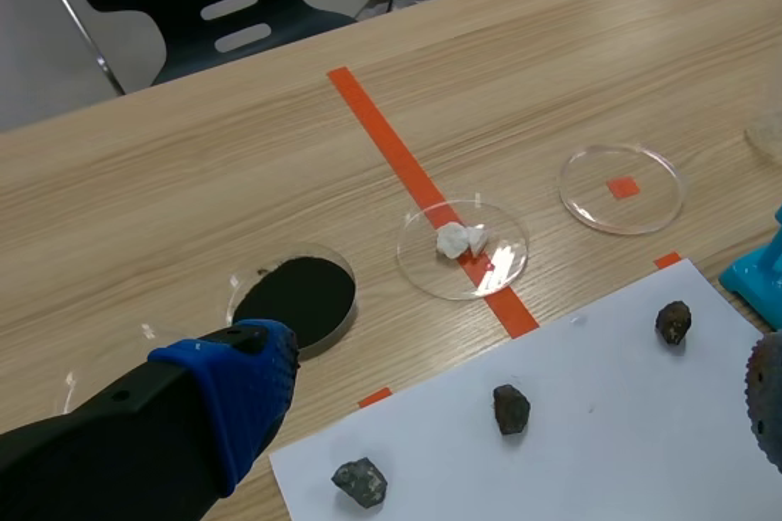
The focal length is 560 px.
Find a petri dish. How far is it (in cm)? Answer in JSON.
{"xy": [619, 188], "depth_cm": 41.5}
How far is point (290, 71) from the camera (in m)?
0.500
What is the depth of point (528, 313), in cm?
35.8
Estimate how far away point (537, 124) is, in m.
0.456
